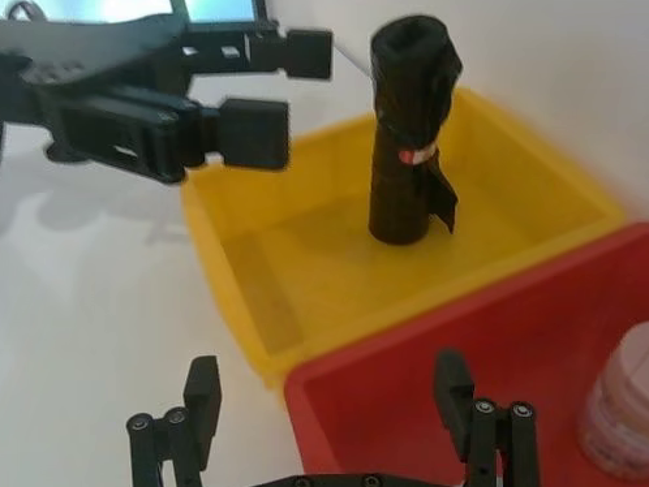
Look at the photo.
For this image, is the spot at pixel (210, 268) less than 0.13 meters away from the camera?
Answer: No
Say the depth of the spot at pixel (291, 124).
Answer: 0.515 meters
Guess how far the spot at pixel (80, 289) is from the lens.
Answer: 0.385 meters
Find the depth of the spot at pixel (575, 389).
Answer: 0.300 meters
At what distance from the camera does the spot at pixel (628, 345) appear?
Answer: 0.232 meters
